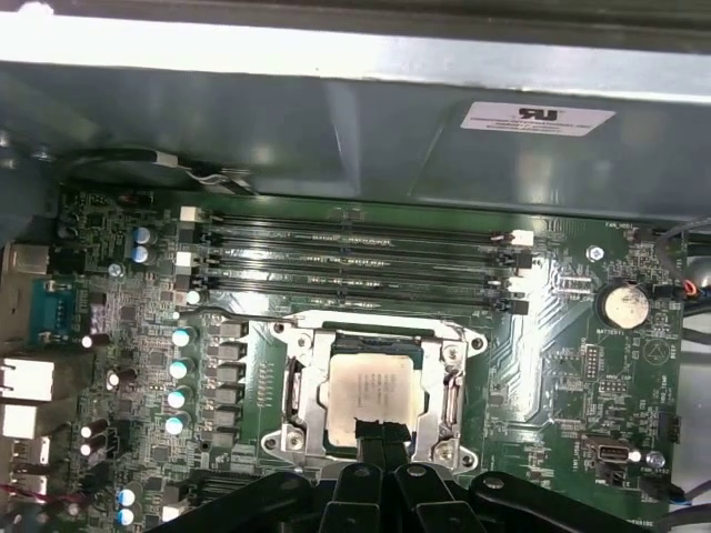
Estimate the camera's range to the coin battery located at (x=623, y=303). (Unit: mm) About 202mm.
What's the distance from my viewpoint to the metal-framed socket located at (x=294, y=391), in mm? Depth: 206mm.
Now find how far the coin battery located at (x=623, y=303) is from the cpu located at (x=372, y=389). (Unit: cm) That's roughly 12.3cm.
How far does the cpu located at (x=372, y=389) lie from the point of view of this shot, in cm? About 20.2cm.
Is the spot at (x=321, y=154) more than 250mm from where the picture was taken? no
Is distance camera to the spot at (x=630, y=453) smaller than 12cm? no
